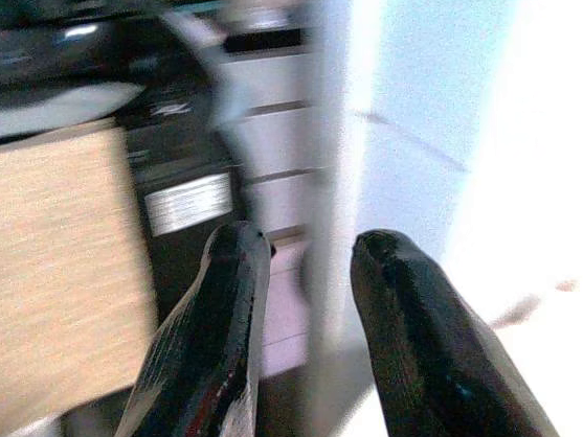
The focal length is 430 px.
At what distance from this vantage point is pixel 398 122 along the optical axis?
0.34 meters

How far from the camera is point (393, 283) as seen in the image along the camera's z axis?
77mm

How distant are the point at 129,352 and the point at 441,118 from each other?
378 mm

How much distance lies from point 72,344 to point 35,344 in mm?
32

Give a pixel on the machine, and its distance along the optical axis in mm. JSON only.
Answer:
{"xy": [183, 165], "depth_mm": 392}

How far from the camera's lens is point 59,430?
0.45 metres

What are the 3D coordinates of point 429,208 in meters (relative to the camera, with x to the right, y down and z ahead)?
(0.106, -0.008, 0.328)

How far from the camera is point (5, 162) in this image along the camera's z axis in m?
0.32

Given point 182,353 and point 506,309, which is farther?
point 506,309

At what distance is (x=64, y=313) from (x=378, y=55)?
0.36 meters

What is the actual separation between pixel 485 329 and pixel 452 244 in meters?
0.27

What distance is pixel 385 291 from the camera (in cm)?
7.8

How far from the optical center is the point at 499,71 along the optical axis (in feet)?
0.78

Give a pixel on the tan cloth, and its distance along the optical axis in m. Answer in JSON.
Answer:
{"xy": [38, 271], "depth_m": 0.357}

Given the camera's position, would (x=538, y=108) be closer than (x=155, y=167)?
Yes

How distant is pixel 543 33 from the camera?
211 millimetres

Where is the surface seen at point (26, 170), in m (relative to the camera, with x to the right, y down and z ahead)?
(-0.211, -0.038, 0.327)

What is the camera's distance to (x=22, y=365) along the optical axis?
391 millimetres
